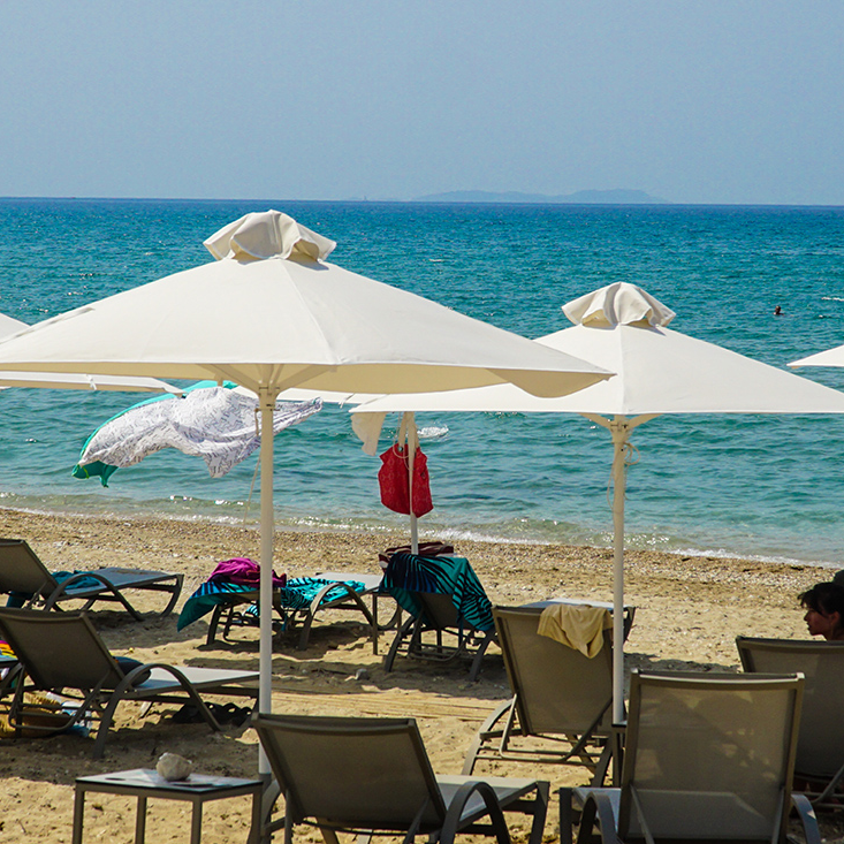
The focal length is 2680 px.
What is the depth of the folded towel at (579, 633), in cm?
1151.6
